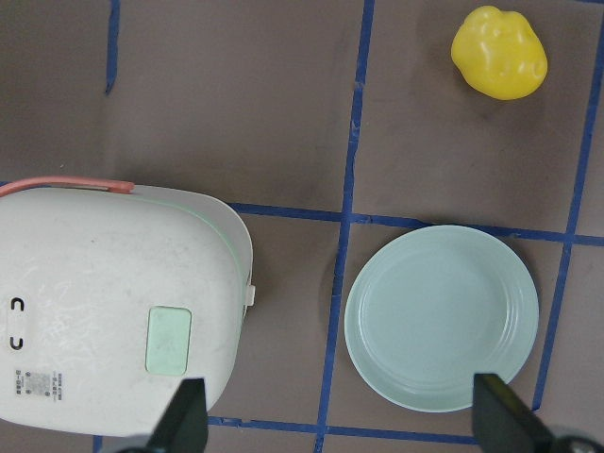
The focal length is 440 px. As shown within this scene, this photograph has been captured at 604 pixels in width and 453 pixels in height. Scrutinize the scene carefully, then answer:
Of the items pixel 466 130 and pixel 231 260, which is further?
pixel 466 130

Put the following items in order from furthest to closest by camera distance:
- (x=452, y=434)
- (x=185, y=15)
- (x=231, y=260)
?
(x=452, y=434) > (x=185, y=15) > (x=231, y=260)

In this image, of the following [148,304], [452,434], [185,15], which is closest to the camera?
[148,304]

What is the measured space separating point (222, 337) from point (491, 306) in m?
0.310

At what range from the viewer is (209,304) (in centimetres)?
27.7

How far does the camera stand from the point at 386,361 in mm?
466

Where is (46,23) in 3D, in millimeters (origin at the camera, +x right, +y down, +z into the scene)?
(-253, -195, 420)

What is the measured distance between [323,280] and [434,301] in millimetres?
120

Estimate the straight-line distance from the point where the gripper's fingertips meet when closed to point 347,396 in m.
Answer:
0.350

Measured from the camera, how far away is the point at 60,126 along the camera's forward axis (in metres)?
0.433

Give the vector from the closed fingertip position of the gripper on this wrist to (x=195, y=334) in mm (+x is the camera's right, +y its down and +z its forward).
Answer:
(-82, 11, 118)

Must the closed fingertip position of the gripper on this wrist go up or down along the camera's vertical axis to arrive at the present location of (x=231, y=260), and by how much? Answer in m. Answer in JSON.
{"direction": "up", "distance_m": 0.035}

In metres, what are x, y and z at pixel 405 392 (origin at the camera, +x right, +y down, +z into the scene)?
(0.105, 0.181, 0.469)

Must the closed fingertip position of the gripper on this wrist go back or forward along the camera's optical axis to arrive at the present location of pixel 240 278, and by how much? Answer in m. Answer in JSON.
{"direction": "forward", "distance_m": 0.142}

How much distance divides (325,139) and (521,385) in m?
0.349

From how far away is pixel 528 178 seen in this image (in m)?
0.453

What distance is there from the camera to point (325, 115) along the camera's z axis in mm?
439

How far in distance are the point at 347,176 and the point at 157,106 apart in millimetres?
203

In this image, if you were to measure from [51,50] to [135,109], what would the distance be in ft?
0.320

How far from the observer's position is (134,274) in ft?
0.882

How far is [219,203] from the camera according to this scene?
1.338 feet

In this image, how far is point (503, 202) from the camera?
456 mm

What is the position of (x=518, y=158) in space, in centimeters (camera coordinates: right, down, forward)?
(21.7, -6.8, 44.9)

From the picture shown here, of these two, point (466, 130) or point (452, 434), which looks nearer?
point (466, 130)

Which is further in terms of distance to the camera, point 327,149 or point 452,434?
point 452,434

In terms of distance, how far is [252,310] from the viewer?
46.5cm

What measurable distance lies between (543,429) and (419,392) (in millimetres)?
386
